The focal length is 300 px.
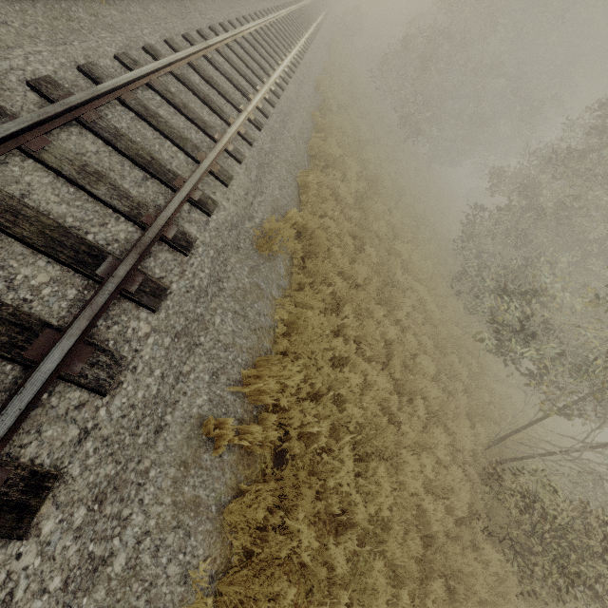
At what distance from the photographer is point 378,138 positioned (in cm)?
1923

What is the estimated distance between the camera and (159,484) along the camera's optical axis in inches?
108

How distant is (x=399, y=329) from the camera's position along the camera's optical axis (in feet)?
27.8

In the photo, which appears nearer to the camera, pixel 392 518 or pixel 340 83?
pixel 392 518

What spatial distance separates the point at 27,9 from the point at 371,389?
324 inches

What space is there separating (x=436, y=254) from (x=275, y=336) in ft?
38.5

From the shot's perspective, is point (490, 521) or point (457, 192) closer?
point (490, 521)

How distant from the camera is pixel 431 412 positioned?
25.3 ft

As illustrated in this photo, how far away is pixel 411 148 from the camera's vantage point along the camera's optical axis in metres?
29.1

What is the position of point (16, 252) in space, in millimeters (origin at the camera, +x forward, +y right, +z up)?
(2725, -2576, 464)

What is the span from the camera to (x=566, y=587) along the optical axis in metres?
5.21

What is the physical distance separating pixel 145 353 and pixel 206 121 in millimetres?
4921

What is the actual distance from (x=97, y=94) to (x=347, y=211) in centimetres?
713

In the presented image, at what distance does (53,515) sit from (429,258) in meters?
14.3

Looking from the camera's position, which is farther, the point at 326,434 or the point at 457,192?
the point at 457,192

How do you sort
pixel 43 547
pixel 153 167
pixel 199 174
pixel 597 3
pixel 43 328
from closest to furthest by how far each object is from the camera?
pixel 43 547 → pixel 43 328 → pixel 153 167 → pixel 199 174 → pixel 597 3

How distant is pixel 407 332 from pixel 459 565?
5235 millimetres

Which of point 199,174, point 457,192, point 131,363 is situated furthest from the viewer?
point 457,192

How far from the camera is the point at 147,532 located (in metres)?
2.54

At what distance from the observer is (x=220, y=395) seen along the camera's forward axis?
3.56m

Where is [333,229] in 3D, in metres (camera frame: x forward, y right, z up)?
(8.11, 0.80, 1.99)

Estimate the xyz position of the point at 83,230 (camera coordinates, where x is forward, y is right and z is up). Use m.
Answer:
(3.24, -2.36, 0.79)

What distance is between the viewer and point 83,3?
17.6 feet
